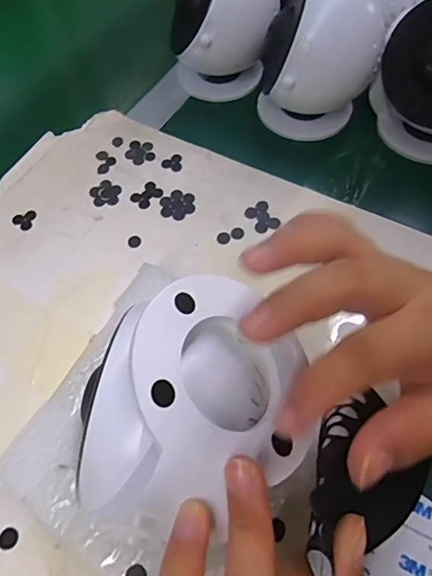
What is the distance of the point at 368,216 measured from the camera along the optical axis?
37.2 centimetres

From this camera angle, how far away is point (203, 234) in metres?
0.368

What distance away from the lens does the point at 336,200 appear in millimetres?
380

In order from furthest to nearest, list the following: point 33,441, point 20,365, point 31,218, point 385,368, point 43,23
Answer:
point 43,23
point 31,218
point 20,365
point 33,441
point 385,368

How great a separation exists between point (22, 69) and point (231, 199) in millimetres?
838

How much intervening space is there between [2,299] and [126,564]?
0.637ft

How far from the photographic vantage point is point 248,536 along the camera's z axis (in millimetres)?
173

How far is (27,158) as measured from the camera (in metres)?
0.400

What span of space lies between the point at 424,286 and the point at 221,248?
194 mm

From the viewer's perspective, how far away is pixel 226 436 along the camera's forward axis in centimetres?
19.1

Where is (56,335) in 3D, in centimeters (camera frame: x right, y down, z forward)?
(-11.0, 3.0, 33.4)

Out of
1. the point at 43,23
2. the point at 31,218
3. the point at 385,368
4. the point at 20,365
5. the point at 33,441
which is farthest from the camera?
the point at 43,23

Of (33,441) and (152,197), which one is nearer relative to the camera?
(33,441)

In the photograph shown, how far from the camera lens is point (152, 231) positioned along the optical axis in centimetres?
37.2

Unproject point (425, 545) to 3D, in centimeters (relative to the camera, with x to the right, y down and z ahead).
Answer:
(10.8, 13.0, 27.4)

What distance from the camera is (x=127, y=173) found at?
15.77 inches

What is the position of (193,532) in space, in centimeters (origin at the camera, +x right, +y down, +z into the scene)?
(-0.8, 7.9, 17.3)

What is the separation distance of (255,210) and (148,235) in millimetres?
87

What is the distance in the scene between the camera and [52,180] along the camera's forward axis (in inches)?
15.53

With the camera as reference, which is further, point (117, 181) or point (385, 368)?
point (117, 181)

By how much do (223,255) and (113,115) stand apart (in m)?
0.184

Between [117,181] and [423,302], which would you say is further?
[117,181]

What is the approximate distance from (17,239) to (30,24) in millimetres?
733
